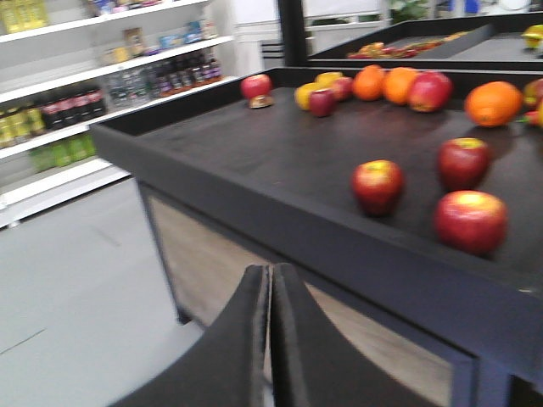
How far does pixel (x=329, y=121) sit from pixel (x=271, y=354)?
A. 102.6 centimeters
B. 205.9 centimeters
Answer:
A. 102.6 centimeters
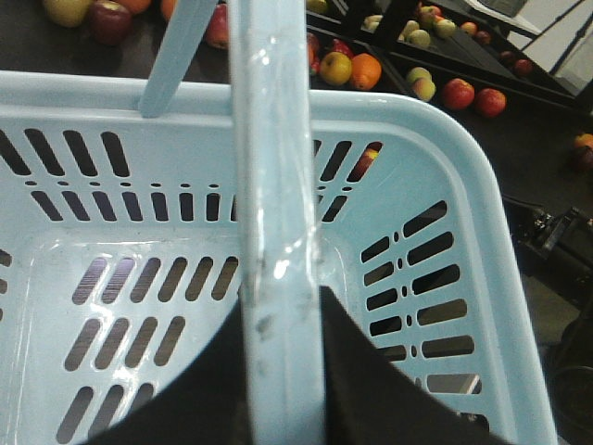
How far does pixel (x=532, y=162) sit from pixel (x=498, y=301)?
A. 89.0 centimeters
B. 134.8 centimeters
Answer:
B. 134.8 centimeters
